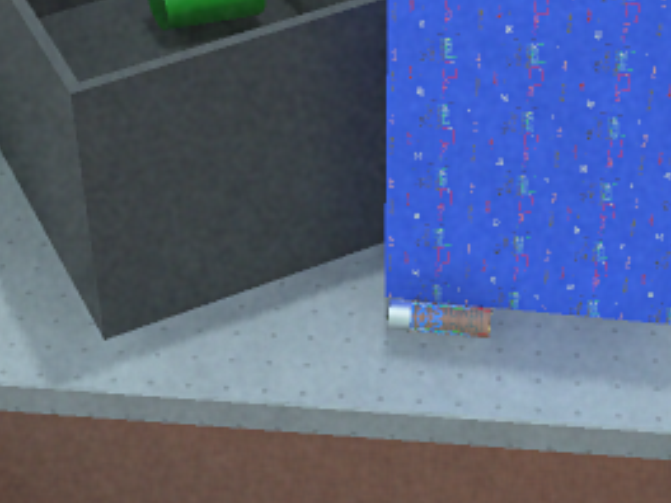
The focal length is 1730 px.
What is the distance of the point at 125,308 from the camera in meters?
1.20

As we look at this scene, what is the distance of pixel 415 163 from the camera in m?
1.15

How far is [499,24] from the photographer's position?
1.07 metres

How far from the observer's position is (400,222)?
1.19 m

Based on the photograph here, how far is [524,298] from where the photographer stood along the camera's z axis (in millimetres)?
1222

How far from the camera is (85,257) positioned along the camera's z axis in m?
1.18

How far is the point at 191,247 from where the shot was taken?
1.20 meters

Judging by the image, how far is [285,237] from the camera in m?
1.23
